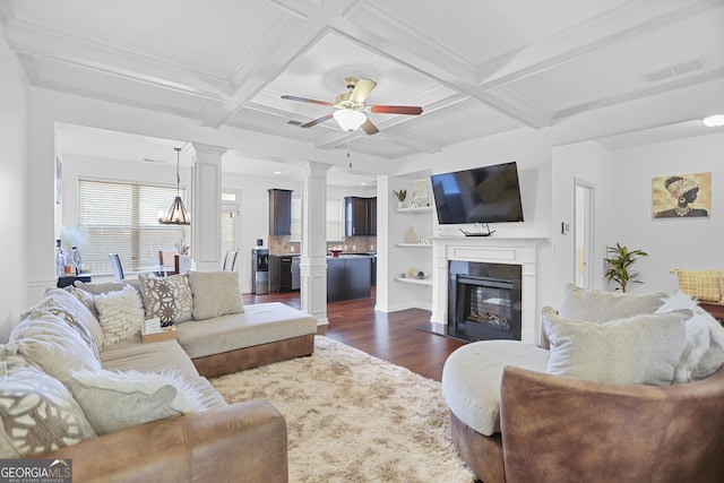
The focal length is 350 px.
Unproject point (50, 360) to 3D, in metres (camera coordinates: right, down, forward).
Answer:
(-1.14, 0.44, 1.29)

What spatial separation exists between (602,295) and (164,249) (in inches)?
280

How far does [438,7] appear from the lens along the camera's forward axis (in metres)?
2.06

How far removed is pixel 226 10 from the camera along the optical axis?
2.11m

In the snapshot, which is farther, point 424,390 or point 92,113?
point 92,113

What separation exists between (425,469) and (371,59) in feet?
8.82

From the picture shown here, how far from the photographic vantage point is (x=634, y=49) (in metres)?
2.47

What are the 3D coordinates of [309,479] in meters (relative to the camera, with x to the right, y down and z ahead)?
(-0.26, 1.19, 1.76)

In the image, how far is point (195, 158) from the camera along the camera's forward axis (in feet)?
13.4

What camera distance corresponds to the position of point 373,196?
964 cm

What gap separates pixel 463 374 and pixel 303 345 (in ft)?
6.43

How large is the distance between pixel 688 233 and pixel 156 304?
635cm

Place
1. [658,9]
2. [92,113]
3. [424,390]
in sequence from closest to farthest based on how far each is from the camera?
[658,9]
[424,390]
[92,113]

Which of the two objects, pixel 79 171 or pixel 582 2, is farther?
pixel 79 171

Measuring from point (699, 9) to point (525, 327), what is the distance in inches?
126

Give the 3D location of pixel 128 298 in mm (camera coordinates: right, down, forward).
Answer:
(-1935, 468, 2918)

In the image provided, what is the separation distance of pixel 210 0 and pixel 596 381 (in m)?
2.71

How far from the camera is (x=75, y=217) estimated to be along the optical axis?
5949mm

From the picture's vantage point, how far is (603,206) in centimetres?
514

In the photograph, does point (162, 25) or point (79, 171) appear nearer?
point (162, 25)

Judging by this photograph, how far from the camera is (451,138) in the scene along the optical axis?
185 inches

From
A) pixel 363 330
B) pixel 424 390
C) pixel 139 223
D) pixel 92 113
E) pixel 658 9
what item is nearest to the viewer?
pixel 658 9

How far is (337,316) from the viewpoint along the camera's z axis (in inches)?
218
